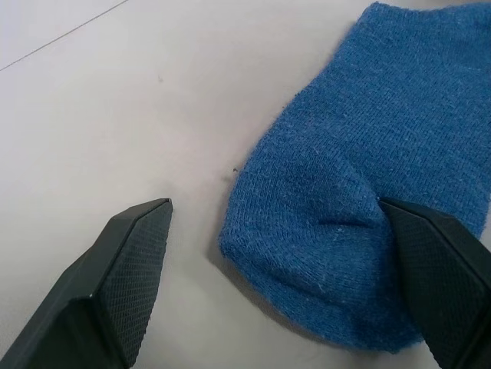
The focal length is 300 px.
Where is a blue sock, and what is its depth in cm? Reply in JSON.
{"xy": [391, 122], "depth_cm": 10.8}
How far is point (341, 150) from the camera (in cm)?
9.8
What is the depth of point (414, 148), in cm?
10.4
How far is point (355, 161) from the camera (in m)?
0.10
